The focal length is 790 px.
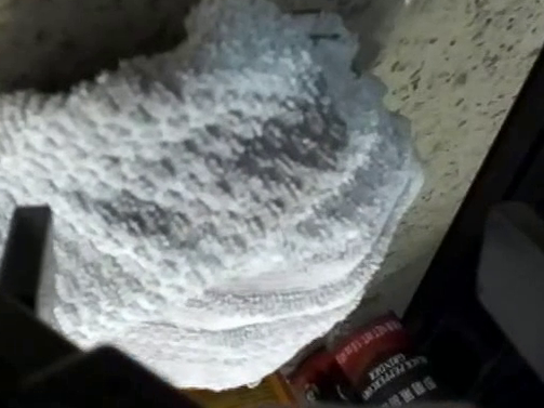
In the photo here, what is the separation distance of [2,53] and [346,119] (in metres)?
0.085

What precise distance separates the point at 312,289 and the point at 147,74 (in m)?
0.086

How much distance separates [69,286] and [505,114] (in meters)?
0.240

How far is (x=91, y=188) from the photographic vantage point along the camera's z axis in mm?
177

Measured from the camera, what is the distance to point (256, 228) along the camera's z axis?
0.186 metres

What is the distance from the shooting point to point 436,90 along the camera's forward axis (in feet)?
1.048

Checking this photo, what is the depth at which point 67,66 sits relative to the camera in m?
0.203

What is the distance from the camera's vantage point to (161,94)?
0.534 ft

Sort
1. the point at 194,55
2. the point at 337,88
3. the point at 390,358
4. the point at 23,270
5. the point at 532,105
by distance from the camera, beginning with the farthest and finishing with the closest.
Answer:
the point at 390,358
the point at 532,105
the point at 337,88
the point at 194,55
the point at 23,270

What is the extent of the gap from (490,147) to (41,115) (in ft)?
0.888

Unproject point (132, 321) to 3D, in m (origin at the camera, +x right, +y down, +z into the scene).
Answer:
(-0.035, 0.030, 0.197)

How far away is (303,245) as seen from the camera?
0.663 feet

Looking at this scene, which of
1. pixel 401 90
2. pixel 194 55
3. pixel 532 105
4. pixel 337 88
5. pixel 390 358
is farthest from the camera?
pixel 390 358

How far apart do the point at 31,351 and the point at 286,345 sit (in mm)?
146

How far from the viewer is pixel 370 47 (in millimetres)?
273

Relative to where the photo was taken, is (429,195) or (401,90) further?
(429,195)

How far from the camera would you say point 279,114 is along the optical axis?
7.08 inches

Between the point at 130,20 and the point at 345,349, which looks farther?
the point at 345,349

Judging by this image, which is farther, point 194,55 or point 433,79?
point 433,79

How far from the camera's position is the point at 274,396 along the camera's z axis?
0.425 m

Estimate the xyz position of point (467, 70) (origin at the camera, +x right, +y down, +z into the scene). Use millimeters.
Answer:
(73, -52, 321)

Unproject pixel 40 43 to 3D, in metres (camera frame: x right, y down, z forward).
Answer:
(-0.058, -0.040, 0.191)

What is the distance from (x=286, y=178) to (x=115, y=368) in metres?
0.095
